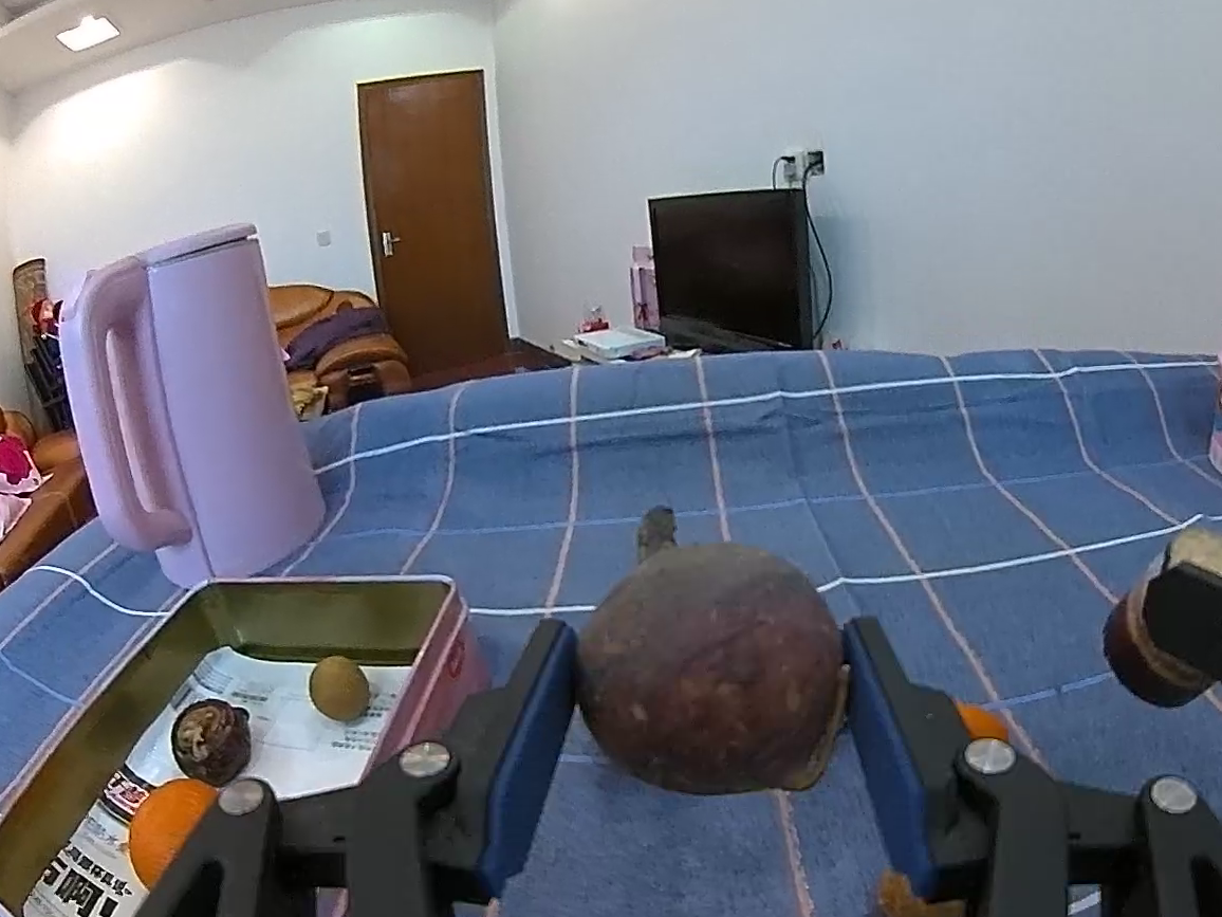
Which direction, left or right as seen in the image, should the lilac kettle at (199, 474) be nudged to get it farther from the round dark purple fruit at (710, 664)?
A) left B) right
A) left
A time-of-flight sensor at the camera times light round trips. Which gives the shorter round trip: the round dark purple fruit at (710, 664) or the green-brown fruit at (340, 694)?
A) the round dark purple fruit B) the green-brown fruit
A) the round dark purple fruit
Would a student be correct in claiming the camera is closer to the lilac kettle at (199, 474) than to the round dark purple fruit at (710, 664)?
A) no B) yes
A) no
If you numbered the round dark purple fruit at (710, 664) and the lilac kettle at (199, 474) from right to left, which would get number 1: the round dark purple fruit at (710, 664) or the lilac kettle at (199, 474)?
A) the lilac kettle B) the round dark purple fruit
B) the round dark purple fruit
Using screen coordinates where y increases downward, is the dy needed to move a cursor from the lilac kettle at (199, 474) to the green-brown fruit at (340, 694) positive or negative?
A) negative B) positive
B) positive
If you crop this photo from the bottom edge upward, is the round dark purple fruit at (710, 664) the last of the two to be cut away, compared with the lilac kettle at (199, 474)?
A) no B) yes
A) no
